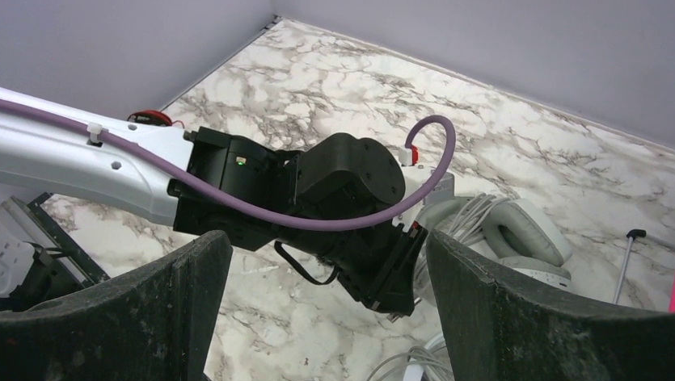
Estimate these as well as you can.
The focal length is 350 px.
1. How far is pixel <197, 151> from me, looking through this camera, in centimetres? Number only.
26.6
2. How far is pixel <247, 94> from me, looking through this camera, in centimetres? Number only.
77.8
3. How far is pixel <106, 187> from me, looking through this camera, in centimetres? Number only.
23.9
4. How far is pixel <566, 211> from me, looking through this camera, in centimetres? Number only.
54.3
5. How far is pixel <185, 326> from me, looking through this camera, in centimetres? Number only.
10.6
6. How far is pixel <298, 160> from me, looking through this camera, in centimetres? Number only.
28.6
